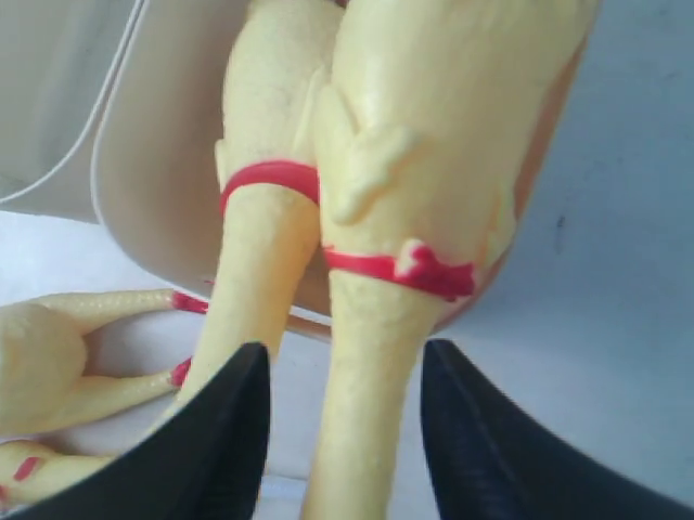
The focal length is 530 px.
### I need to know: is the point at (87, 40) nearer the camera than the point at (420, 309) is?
No.

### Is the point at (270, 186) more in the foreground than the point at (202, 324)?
Yes.

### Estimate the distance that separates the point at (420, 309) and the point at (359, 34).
8.6 cm.

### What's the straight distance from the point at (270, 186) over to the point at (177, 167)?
9.1 cm.

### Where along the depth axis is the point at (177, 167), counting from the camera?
26.8 cm.

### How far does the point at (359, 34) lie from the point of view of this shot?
16.1 cm.

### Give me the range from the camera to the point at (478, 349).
32.4 cm.

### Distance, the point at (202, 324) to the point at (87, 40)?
23.7 cm.

